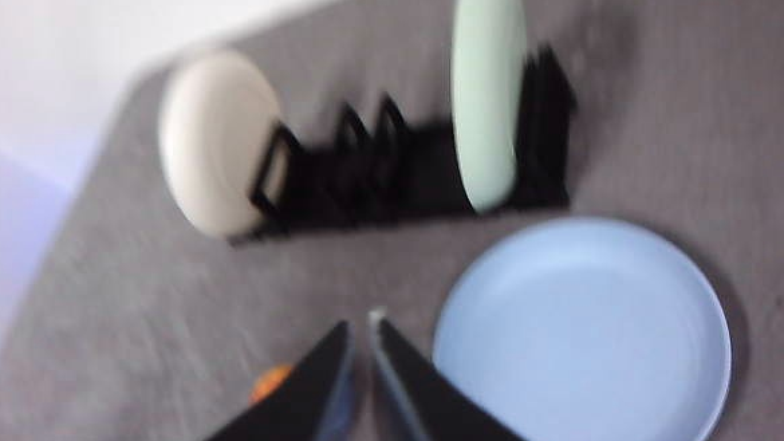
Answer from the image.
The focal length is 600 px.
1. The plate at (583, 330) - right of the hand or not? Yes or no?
yes
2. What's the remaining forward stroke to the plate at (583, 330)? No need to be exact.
about 27 cm
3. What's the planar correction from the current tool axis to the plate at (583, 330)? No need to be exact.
16 cm to the right, then 16 cm down
